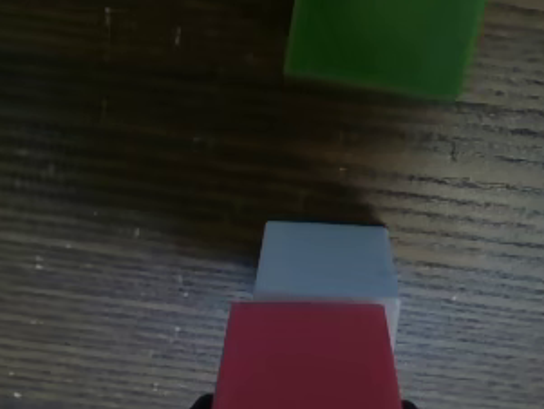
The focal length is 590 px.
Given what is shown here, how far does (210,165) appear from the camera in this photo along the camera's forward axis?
0.119 meters

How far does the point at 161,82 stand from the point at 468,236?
70mm

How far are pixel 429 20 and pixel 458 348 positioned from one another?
0.084 meters

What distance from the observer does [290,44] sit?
8.2 cm

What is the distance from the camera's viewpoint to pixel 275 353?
0.088 metres

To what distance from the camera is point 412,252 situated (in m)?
0.125

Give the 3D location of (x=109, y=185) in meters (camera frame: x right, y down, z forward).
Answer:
(-0.033, -0.004, 0.123)

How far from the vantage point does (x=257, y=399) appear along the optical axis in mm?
80

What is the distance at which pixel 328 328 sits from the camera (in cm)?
9.3

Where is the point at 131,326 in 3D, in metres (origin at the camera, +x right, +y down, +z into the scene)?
(-0.033, 0.029, 0.138)

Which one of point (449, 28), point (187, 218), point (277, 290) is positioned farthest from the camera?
point (187, 218)

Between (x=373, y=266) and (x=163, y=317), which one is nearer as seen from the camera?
(x=373, y=266)

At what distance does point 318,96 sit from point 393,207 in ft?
0.091

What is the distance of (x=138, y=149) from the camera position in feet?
0.390

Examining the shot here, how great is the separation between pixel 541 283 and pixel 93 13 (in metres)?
0.107

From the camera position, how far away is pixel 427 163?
11.6cm

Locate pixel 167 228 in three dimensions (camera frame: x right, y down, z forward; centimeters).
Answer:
(-2.2, 0.5, 12.7)

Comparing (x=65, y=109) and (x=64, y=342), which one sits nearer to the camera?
(x=65, y=109)

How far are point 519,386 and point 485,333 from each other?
0.019 m

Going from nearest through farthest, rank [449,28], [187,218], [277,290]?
[449,28] → [277,290] → [187,218]

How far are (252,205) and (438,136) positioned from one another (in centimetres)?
4.0

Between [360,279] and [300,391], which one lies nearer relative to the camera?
[300,391]

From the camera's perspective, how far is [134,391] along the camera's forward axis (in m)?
0.148
